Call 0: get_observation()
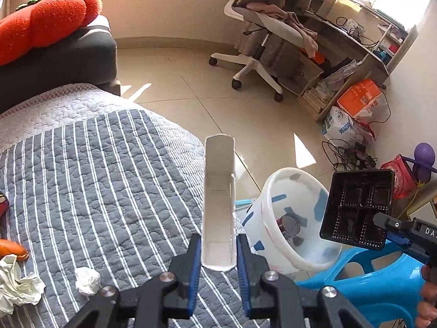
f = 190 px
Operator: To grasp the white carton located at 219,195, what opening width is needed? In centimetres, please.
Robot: Just about 2.0 centimeters.
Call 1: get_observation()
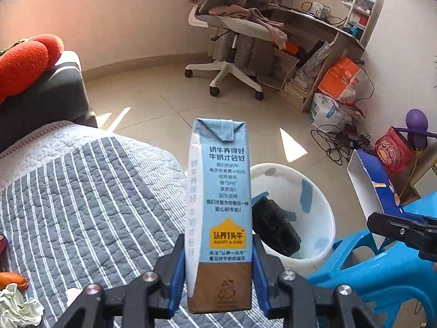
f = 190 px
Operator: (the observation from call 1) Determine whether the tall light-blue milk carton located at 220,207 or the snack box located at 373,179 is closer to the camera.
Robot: The tall light-blue milk carton is closer to the camera.
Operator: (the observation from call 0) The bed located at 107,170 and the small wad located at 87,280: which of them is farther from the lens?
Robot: The bed is the more distant one.
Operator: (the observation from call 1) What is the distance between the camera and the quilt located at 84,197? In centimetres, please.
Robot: About 25.9 centimeters from the camera.
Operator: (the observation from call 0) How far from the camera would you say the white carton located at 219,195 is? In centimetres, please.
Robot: Looks like 12.3 centimeters.
